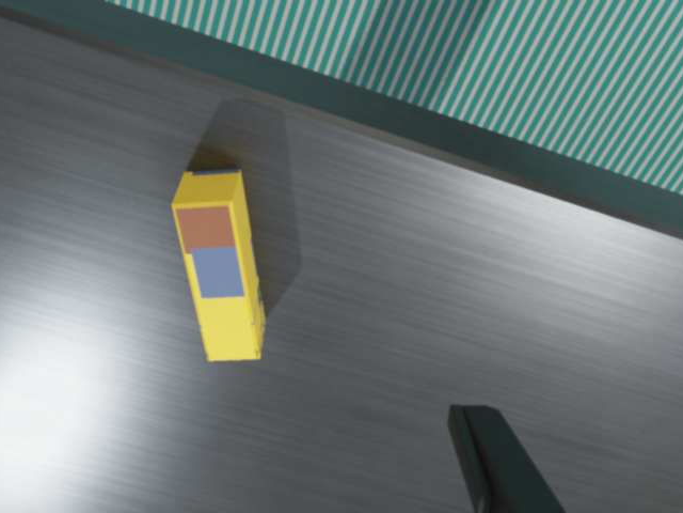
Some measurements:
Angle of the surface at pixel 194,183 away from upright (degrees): 0 degrees
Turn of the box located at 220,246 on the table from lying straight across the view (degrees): 86 degrees
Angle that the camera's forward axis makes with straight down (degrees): 34 degrees
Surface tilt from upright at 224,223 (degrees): 90 degrees
